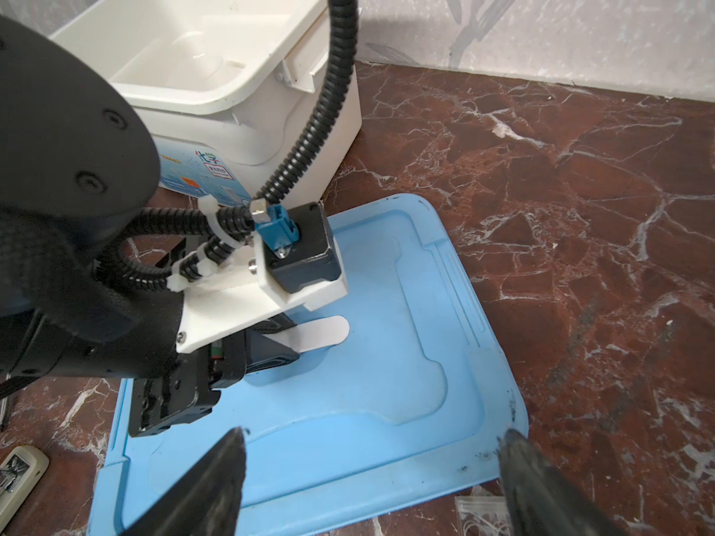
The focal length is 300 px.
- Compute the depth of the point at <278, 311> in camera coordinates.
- 6.0 inches
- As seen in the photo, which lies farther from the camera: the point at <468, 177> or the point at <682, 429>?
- the point at <468, 177>
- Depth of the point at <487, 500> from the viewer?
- 8.3 inches
